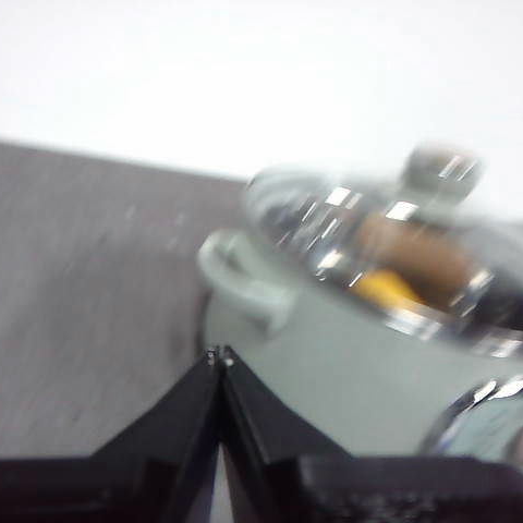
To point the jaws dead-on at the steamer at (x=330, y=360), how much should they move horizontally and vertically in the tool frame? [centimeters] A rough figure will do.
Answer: right by 6 centimeters; down by 7 centimeters
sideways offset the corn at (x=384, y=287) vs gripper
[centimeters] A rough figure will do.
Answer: right by 13 centimeters
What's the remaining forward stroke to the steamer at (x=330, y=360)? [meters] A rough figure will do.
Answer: 0.12 meters
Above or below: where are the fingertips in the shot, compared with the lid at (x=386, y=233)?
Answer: below
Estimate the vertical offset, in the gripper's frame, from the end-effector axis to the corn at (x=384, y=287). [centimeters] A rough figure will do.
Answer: down by 8 centimeters
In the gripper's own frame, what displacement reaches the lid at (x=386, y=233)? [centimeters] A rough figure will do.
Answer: right by 14 centimeters; down by 5 centimeters; forward by 28 centimeters
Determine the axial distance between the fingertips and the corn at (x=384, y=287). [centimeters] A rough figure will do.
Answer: 25 centimeters
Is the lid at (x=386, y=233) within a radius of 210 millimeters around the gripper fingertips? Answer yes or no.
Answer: no
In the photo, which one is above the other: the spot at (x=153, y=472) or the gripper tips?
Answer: the gripper tips
